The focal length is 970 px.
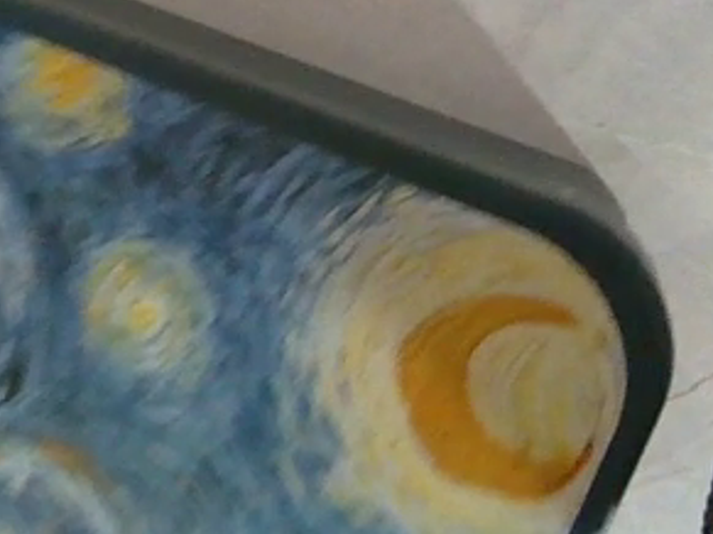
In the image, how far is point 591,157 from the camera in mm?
162

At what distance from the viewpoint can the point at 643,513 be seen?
0.562 ft

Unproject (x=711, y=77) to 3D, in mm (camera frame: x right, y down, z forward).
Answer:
(55, -30, 156)

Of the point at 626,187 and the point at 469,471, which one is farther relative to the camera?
the point at 626,187

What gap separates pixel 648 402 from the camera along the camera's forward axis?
0.09 meters

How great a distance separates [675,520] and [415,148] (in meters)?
0.10

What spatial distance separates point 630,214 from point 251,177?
8.5cm

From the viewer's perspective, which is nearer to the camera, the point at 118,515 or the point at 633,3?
the point at 118,515

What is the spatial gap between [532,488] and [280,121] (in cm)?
4.3

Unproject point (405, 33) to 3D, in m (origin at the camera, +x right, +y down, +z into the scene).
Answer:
(0.008, -0.040, 0.165)

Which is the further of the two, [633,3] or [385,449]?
[633,3]

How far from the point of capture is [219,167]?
98 millimetres

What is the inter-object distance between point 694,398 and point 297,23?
9.0cm

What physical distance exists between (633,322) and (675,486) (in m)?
0.09

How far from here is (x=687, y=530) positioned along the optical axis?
170mm

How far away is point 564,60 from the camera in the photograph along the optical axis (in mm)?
160

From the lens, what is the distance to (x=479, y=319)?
0.10 m

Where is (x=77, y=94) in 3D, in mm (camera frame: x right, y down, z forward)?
(-30, -19, 100)

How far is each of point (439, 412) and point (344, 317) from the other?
0.042 feet

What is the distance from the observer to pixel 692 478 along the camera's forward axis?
0.17m

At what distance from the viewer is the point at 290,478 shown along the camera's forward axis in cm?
10.3
